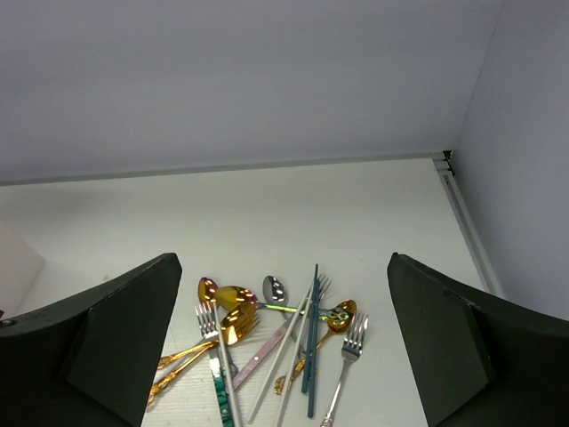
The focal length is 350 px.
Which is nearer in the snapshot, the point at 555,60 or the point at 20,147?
the point at 555,60

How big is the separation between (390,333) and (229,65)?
0.510 meters

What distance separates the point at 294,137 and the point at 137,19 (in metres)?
0.348

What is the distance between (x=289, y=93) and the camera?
656 mm

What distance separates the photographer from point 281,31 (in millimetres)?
571

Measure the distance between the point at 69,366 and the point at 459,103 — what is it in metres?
0.744

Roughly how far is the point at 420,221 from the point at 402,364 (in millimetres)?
258

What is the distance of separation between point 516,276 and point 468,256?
0.236 feet

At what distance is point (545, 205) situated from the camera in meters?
0.466

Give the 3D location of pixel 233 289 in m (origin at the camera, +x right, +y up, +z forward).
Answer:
(-0.073, -0.118, 0.535)

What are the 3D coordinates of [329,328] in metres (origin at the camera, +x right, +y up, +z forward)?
(0.069, -0.168, 0.504)

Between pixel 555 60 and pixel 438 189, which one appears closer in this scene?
pixel 555 60

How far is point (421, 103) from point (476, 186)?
7.35 inches

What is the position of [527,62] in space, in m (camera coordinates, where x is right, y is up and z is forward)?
(0.345, 0.209, 0.484)

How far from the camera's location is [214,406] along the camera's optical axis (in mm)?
454

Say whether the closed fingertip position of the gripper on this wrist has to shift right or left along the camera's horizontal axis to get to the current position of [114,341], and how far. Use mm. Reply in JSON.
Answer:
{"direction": "left", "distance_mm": 46}

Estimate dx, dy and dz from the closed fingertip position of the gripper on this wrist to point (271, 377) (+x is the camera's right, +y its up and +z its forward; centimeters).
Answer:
(-1.3, -20.2, 32.2)

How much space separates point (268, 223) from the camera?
0.648 meters

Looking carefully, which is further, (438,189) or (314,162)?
(314,162)

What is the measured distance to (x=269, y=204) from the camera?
2.236 feet

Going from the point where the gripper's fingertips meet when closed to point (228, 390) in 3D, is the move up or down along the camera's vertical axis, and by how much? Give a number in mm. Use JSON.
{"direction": "down", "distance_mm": 214}

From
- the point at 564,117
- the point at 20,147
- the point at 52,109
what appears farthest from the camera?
the point at 20,147

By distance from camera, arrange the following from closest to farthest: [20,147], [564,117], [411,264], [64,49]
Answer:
[411,264], [564,117], [64,49], [20,147]

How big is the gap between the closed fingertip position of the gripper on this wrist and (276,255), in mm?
455

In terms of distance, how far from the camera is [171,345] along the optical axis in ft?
1.685

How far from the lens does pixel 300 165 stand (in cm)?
76.6

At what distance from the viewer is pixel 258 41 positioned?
1.912 feet
